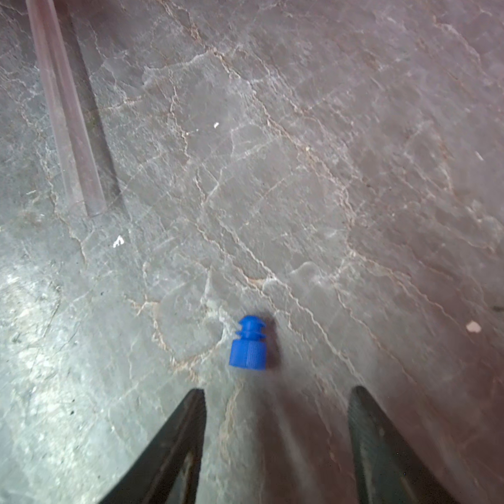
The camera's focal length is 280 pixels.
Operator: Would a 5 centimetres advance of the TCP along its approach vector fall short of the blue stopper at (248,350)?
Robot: No
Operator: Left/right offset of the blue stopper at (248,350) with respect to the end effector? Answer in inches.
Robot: 0.4 inches left
